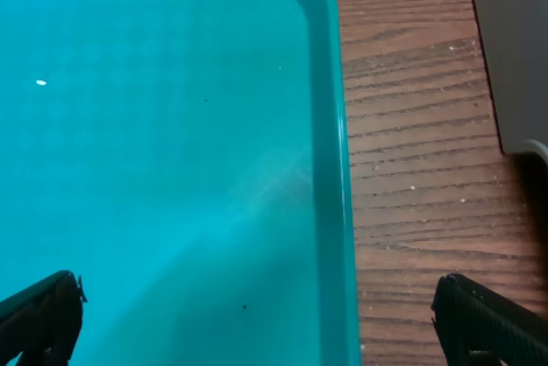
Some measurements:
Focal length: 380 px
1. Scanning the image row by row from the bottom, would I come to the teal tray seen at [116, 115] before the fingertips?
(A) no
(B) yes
(A) no
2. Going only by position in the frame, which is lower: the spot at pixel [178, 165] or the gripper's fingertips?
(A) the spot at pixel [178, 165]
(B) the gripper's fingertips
(B) the gripper's fingertips
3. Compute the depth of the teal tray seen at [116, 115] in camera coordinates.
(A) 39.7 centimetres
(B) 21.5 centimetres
(B) 21.5 centimetres
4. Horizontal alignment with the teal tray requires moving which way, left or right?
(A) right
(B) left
(B) left
